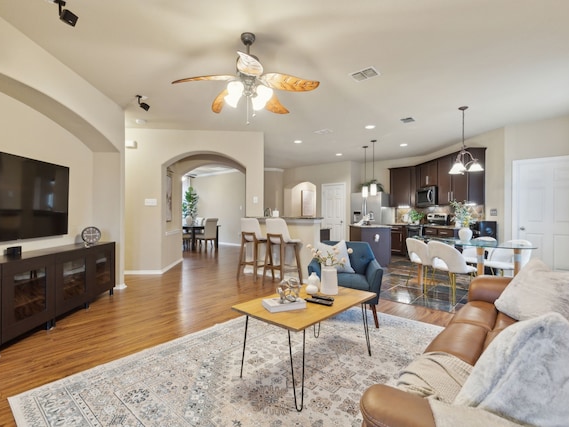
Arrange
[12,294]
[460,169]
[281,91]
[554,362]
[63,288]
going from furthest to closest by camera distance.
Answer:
[460,169], [281,91], [63,288], [12,294], [554,362]

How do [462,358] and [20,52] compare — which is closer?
[462,358]

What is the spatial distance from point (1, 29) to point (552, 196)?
23.7 feet

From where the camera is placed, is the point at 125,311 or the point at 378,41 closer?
the point at 378,41

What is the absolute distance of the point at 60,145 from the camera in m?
3.53

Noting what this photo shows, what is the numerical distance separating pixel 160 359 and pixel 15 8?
9.61ft

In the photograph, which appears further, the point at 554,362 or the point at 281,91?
the point at 281,91

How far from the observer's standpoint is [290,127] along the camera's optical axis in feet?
17.3

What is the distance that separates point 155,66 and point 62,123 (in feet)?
4.71

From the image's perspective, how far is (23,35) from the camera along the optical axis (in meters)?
2.55

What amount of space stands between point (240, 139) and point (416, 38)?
3481 millimetres

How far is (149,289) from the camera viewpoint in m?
4.27

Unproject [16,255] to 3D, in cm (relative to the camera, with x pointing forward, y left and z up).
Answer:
(260, 242, -38)

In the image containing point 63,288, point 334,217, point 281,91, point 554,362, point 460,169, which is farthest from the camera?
point 334,217

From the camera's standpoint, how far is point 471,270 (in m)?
3.61

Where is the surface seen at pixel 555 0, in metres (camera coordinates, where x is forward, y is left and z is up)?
(2.16, -1.97, 1.55)

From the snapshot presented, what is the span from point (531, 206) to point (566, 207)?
0.43 m

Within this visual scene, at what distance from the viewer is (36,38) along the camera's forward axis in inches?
102

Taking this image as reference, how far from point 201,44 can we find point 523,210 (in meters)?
5.66

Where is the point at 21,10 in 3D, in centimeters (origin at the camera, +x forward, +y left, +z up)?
(224, 204, 158)

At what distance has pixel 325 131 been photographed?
5571 millimetres

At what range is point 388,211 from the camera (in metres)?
8.26

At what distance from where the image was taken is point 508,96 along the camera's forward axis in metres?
3.93
